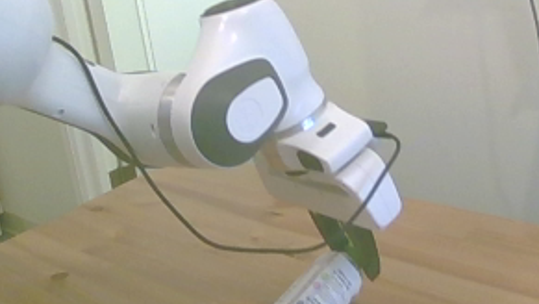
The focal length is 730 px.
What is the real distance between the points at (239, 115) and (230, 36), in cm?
7.9
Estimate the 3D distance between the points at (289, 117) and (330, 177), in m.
0.070
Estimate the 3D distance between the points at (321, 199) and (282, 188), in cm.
7.3
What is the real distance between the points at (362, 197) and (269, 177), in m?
0.172
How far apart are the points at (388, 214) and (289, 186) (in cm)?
14.0
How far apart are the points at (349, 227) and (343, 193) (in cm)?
6.4
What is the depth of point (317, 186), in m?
0.762
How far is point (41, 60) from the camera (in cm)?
53.3
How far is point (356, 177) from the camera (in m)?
0.696
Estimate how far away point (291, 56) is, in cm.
70.6
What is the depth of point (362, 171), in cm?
70.0
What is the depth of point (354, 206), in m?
0.722
